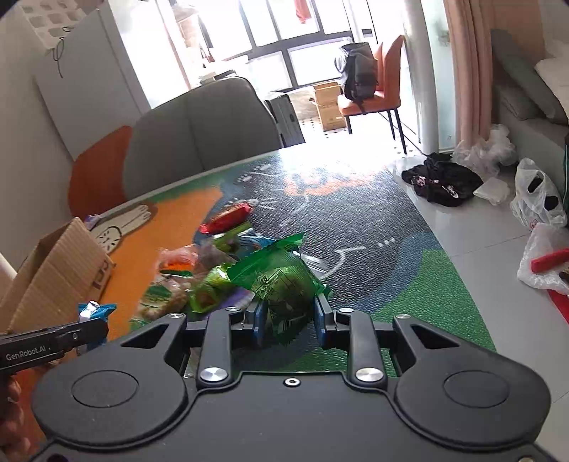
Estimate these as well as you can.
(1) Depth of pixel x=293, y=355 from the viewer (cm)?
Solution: 18.5cm
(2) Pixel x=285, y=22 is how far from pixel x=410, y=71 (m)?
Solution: 1.792m
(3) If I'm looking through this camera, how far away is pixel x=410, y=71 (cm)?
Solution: 137.7cm
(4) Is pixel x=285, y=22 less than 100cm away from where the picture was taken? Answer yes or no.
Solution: No
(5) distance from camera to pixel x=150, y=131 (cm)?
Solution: 63.5cm
